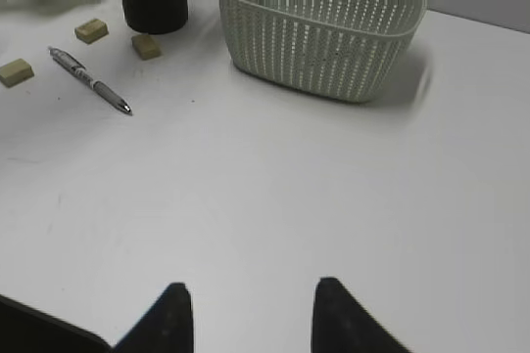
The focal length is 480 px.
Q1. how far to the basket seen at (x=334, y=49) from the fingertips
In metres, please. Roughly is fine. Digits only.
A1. 0.40

